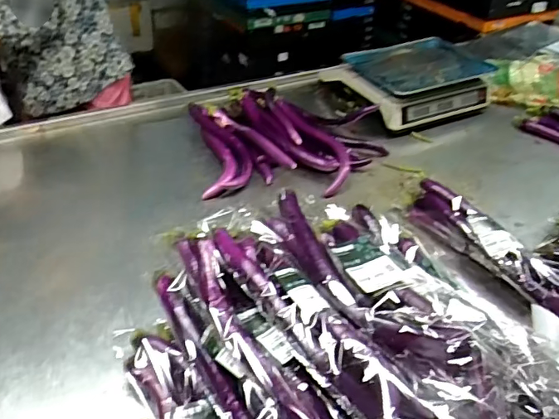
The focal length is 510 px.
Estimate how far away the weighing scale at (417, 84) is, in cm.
132.5
